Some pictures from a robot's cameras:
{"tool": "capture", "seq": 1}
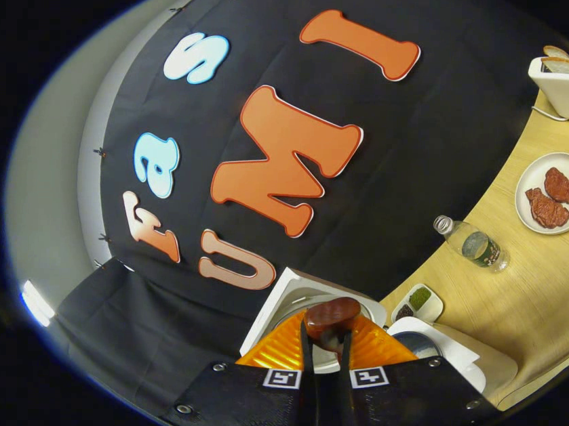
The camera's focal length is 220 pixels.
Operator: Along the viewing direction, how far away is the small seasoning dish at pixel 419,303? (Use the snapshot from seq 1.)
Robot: 45.5 centimeters
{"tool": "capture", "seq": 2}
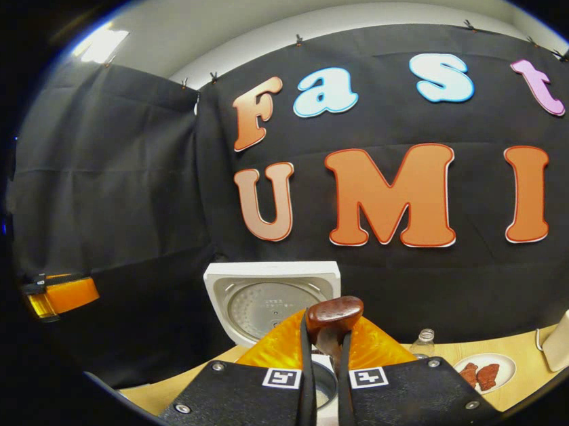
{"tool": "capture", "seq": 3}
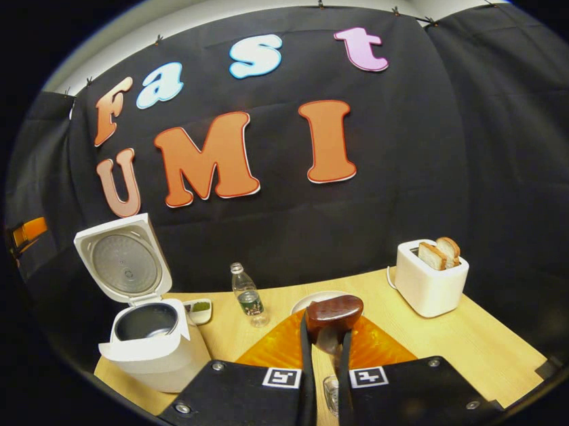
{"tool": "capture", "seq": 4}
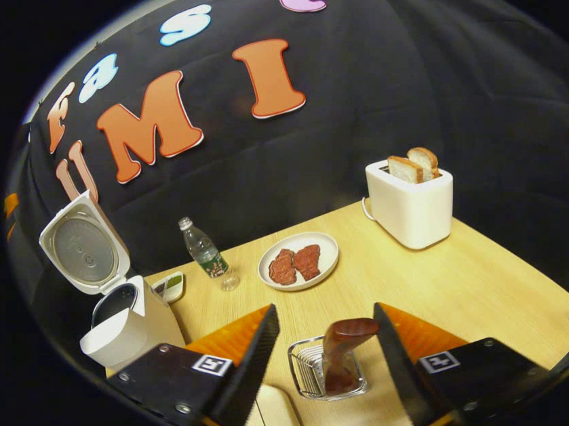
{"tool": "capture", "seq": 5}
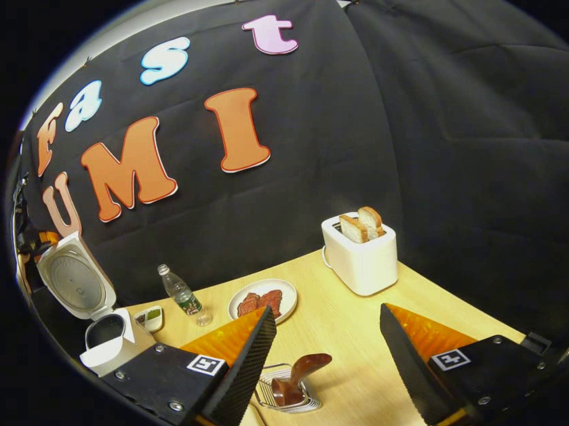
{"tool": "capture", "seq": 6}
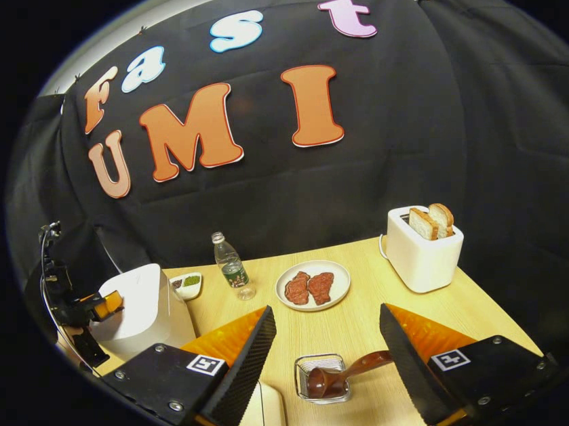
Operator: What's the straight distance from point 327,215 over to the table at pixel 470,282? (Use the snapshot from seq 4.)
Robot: 49.0 centimeters
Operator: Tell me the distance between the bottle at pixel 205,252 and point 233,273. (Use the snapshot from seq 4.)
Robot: 10.4 centimeters
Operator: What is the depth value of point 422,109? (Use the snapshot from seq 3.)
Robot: 57.5 centimeters
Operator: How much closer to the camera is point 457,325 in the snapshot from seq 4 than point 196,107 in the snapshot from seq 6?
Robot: 38.2 centimeters
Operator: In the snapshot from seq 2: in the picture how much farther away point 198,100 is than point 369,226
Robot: 46.1 centimeters
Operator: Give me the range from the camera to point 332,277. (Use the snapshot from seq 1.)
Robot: 68.1 centimeters
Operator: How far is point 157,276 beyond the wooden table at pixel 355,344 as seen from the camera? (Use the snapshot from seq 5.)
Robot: 37.5 centimeters
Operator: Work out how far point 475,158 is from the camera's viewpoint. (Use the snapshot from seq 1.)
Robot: 38.5 centimeters
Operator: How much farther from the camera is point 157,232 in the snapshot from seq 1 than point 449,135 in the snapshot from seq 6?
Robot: 22.7 centimeters
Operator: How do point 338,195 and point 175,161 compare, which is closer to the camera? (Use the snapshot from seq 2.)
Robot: point 338,195
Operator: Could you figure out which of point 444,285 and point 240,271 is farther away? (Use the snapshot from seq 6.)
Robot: point 240,271
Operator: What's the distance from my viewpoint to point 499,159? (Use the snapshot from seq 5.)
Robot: 35.2 centimeters
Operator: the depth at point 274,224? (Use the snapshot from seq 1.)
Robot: 62.1 centimeters
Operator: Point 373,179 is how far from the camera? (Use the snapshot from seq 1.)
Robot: 49.4 centimeters
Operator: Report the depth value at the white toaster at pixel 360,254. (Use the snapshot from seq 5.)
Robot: 40.8 centimeters
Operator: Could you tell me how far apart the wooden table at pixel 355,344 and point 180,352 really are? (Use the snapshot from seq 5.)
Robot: 38.2 centimeters
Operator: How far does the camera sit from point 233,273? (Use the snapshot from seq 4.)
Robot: 52.3 centimeters
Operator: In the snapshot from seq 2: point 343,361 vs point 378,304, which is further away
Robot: point 378,304
